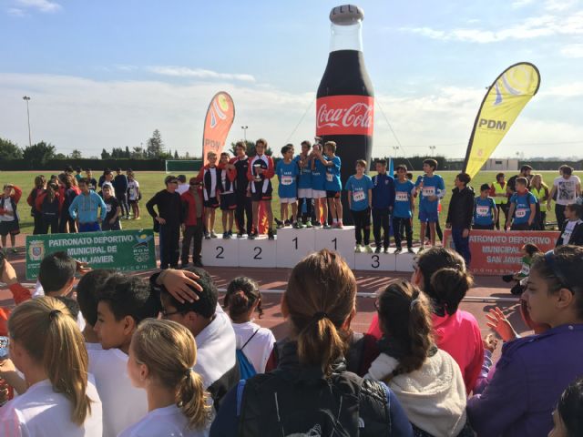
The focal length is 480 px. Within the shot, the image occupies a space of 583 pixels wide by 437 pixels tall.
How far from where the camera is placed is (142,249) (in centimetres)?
1123

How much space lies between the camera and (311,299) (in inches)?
66.0

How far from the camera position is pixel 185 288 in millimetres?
2387

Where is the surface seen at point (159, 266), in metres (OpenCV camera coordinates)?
(-3.16, 1.15, 11.65)

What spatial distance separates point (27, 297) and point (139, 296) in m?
2.30

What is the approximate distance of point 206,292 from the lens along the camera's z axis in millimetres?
2459

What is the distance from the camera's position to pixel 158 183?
39469 mm

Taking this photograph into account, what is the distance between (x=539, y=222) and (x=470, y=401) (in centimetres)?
1178

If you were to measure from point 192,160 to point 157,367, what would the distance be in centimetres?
7027

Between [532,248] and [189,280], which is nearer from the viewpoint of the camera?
[189,280]

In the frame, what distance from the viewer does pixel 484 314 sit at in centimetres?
789

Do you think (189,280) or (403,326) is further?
(189,280)

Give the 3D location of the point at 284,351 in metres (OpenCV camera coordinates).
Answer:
(-0.02, 0.44, 1.60)

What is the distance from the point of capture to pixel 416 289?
2105 millimetres

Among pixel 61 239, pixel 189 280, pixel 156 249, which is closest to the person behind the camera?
pixel 189 280

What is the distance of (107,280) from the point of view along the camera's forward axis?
2.57m

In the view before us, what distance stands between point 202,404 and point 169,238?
30.0 ft

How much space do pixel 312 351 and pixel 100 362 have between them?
1.27 metres

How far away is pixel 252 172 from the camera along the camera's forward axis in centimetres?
1128

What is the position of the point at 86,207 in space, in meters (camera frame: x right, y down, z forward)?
(-4.82, -0.27, 11.36)

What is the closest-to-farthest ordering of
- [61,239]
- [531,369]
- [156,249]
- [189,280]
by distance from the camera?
[531,369]
[189,280]
[61,239]
[156,249]

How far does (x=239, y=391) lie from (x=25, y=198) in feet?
96.2

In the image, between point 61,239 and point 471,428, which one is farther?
point 61,239
